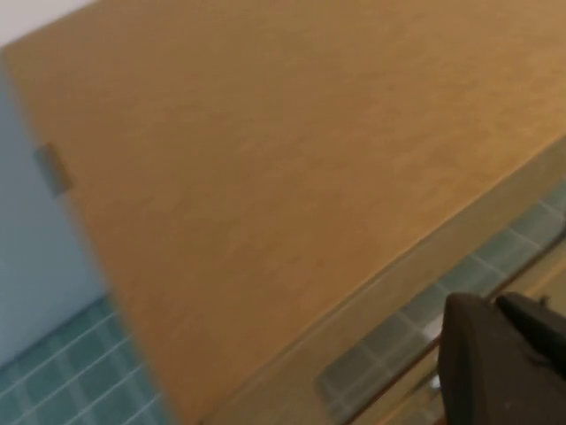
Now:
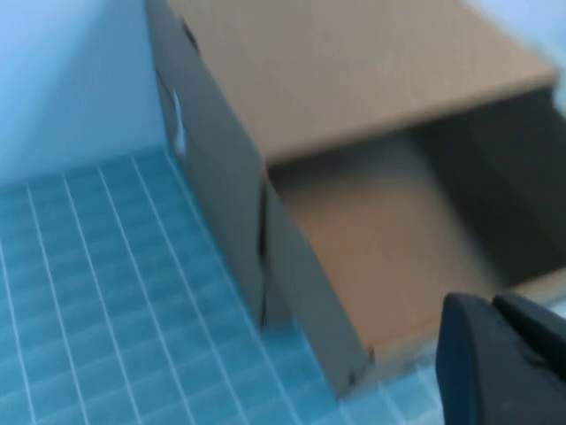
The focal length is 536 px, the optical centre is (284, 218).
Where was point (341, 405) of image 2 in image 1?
out of view
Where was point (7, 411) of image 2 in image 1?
out of view
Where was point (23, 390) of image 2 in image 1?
out of view
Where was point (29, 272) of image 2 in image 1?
out of view
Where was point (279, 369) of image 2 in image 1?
out of view
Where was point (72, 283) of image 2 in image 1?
out of view
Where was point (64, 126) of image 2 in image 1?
out of view
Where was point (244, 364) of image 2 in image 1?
out of view
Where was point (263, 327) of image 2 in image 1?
out of view
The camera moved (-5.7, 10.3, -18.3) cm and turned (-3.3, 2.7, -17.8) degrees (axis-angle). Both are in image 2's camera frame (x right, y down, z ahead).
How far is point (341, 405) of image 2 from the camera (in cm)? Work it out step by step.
In image 1: out of view, so can't triangulate
Estimated depth ≈ 54.7 cm
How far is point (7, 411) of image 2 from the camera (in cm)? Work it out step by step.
In image 1: out of view, so can't triangulate
Estimated depth ≈ 54.4 cm
